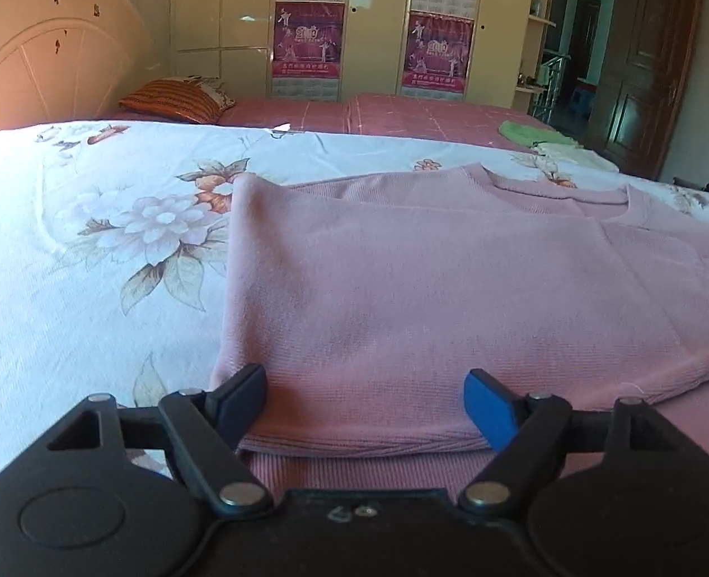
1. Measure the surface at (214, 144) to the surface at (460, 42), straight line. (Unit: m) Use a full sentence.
The distance separating the surface at (214, 144) and the surface at (460, 42) is roughly 2.28m.
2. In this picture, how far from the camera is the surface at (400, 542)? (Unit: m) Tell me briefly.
The depth of the surface at (400, 542) is 0.05m.
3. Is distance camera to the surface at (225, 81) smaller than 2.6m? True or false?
true
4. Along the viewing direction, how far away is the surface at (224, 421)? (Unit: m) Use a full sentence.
The distance from the camera to the surface at (224, 421) is 0.10m.
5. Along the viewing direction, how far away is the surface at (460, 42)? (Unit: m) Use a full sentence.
The photo places the surface at (460, 42) at a depth of 2.07m.
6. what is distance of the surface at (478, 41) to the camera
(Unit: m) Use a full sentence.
The distance from the camera to the surface at (478, 41) is 2.07m.
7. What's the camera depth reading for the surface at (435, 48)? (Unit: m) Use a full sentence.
The z-distance from the camera to the surface at (435, 48) is 2.09m.
